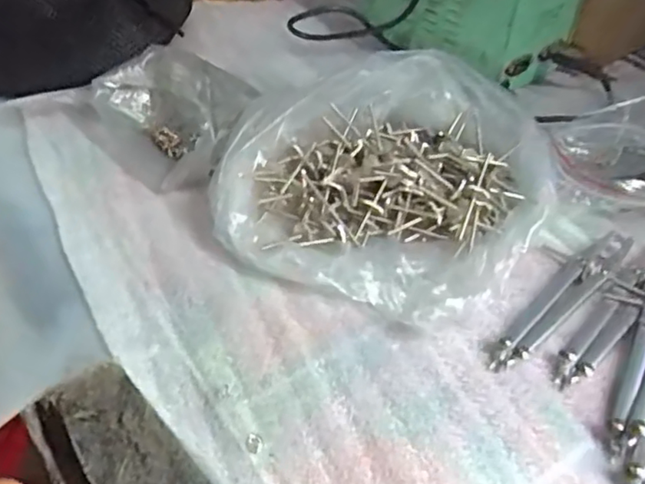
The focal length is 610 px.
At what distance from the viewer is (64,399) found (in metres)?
0.270

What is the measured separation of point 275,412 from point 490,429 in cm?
9.8

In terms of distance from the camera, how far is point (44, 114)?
0.451 m

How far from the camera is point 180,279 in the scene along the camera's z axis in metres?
0.341

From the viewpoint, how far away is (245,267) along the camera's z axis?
0.341 m

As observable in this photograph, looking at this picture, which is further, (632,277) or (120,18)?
(120,18)

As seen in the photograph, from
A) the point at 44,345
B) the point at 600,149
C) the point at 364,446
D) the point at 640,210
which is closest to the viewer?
the point at 364,446

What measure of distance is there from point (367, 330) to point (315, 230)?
7.6 cm

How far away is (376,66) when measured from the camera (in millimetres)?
415

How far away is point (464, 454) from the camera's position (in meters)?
0.268

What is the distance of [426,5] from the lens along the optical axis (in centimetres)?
48.6

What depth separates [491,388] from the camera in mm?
294

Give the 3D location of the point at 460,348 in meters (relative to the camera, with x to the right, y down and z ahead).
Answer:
(0.070, 0.054, 0.311)

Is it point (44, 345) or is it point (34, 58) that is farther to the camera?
point (34, 58)

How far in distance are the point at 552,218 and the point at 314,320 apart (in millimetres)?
162

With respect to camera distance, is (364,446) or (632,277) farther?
(632,277)

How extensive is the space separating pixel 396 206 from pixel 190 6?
0.293m

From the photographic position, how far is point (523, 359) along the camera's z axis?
12.01 inches

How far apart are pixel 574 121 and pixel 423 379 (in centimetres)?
23.1

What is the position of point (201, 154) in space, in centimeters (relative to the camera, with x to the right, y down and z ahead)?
(-7.8, -5.7, 39.5)

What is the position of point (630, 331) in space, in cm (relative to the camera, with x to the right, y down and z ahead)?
(15.8, 4.6, 31.3)

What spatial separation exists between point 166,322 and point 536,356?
190 millimetres

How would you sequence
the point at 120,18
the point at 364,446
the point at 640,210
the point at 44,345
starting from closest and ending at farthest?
the point at 364,446, the point at 44,345, the point at 640,210, the point at 120,18
